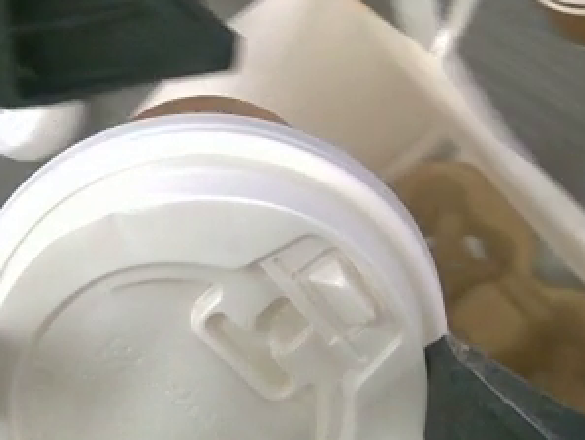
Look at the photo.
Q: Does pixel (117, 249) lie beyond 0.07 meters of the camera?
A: Yes
